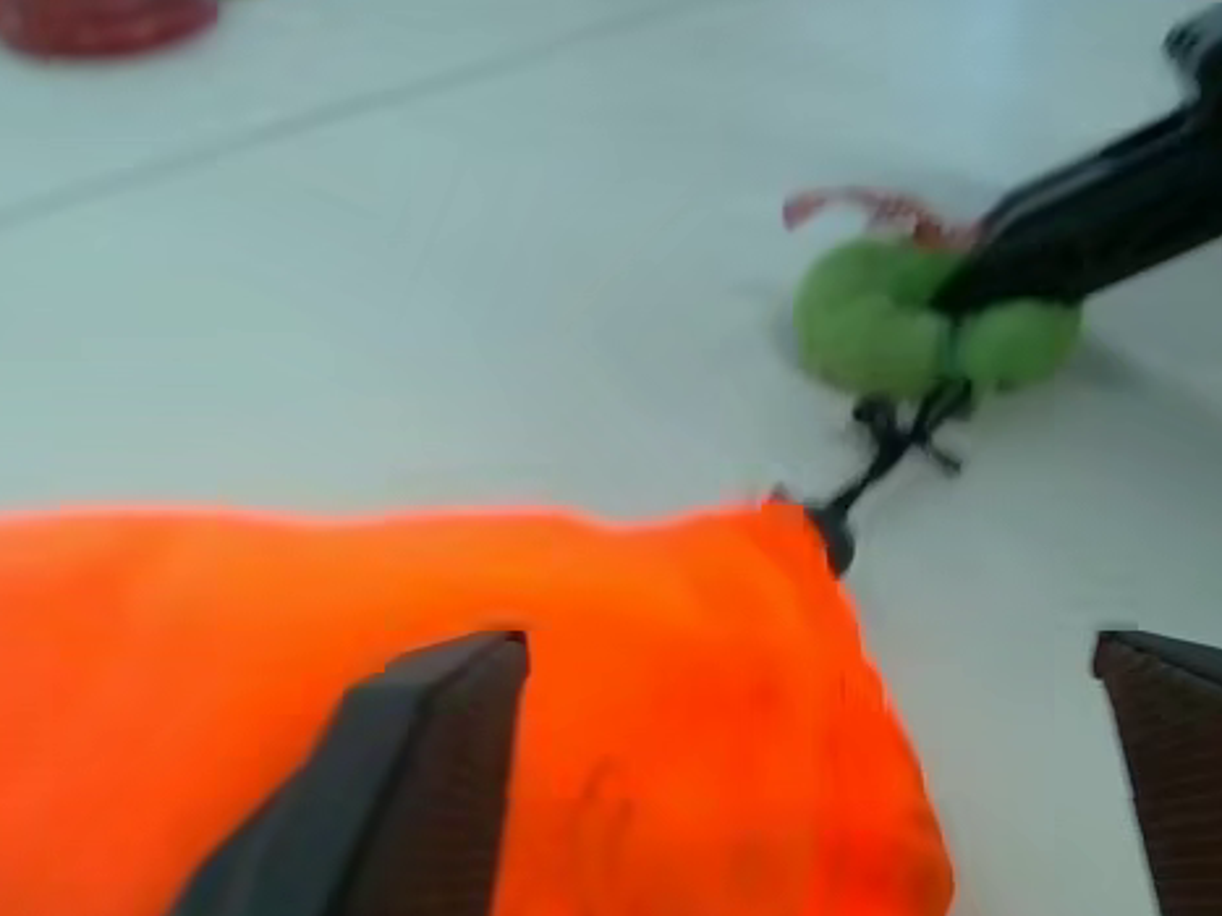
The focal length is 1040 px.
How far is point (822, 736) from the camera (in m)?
0.153
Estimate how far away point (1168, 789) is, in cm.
9.1
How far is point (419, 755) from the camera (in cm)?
7.5
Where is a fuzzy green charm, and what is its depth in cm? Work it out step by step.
Location: (872, 338)
Endpoints: (794, 303), (1074, 343)
Span in pixels = sqrt((1074 - 794)^2 + (343 - 303)^2) = 283 px
True span: about 7.0 cm
Distance from the camera = focal length * true span / span in pixels = 1040 * 7.0 / 283 = 25.7 cm
